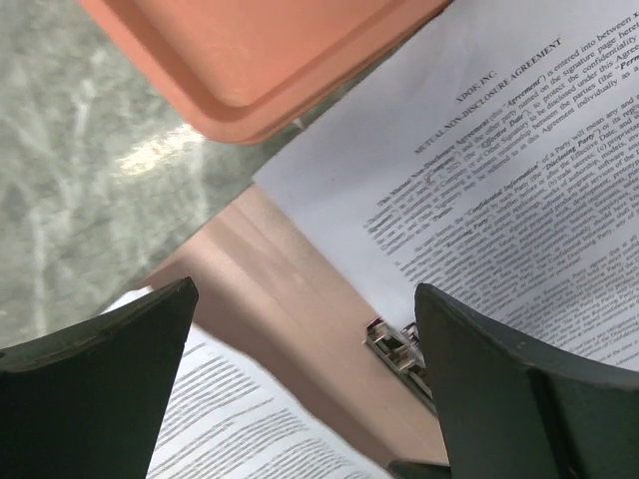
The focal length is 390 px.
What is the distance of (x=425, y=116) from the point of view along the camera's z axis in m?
0.182

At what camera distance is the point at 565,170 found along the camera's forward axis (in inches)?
7.60

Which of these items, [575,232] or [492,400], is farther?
[575,232]

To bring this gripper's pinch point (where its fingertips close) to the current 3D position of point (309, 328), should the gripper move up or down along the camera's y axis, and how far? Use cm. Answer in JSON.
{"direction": "down", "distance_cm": 3.3}

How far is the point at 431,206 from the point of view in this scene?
0.200 m

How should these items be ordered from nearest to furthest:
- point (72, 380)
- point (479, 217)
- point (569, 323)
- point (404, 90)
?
point (72, 380), point (404, 90), point (479, 217), point (569, 323)

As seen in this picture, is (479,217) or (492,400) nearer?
(492,400)

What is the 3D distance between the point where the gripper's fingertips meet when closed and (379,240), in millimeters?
71

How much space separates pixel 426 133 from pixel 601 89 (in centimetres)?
8.2

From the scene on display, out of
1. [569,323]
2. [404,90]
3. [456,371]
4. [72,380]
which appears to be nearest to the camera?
[72,380]

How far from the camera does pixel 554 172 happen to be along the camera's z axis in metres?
0.193

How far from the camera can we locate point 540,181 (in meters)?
0.194

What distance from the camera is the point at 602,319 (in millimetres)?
227

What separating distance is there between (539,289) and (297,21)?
0.618 feet

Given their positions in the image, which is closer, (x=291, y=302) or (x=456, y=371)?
(x=456, y=371)

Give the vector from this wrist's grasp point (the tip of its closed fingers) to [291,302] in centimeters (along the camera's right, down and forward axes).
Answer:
(-0.9, 1.7, 7.1)

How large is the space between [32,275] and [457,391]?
0.224 metres

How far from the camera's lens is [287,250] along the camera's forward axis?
208 millimetres

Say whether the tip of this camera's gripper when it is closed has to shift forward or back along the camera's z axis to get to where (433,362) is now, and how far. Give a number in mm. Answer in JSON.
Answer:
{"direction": "back", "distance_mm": 26}

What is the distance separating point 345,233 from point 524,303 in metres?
0.113

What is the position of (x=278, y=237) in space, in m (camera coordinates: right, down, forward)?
(-0.021, -0.003, 0.205)

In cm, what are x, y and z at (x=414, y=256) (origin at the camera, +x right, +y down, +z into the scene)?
(5.2, 0.8, 21.0)

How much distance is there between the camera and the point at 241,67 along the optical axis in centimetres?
16.8

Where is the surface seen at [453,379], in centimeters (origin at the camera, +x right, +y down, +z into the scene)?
(3.7, 3.7, 10.5)

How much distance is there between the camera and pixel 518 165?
0.628 ft

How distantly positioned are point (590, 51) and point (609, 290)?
5.12 inches

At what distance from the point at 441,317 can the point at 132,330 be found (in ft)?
0.283
